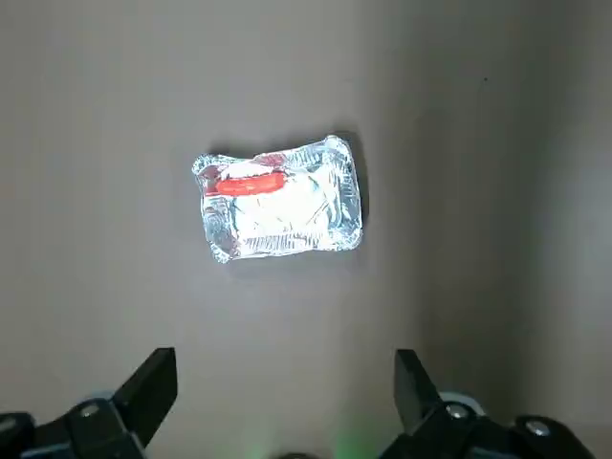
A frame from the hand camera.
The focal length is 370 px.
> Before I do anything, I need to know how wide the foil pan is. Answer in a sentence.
It's about 5.8 inches across.
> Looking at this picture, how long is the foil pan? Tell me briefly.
Estimated 8.9 inches.
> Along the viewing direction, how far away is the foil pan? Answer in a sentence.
The foil pan sits about 21.1 inches away.
